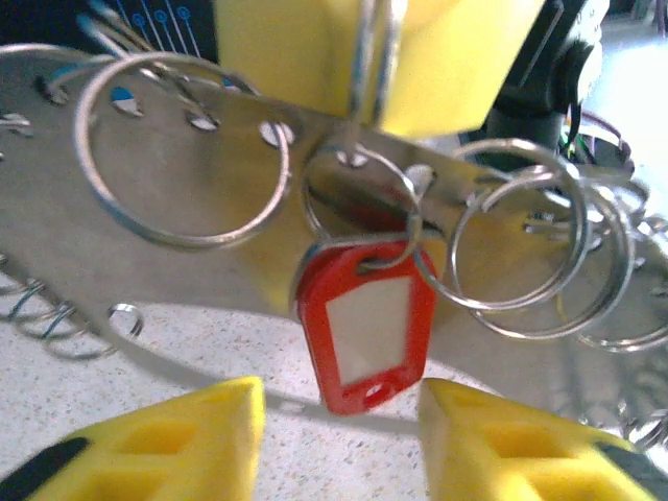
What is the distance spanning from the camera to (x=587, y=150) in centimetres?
39.5

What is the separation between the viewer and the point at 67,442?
6.4 cm

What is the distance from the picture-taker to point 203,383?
0.288m

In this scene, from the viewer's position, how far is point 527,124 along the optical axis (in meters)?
0.336

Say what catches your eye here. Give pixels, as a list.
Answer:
- red key tag [367,339]
- keyring [360,157]

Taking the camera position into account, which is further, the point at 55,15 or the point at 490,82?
the point at 55,15

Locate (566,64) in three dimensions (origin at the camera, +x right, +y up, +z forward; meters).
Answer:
(0.165, 0.132, 0.285)

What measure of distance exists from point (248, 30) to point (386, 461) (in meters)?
0.242

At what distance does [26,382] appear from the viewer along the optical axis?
0.309 meters

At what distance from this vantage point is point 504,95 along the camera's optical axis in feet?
1.044

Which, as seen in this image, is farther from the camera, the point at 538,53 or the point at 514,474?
the point at 538,53

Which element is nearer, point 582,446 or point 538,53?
point 582,446

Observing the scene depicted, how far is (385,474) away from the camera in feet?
0.763

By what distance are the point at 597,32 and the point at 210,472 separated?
0.376 metres

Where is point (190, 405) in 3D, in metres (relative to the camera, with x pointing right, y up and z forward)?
(-0.027, -0.029, 0.076)

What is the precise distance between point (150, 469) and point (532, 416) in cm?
6.3

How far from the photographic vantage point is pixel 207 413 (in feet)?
0.239
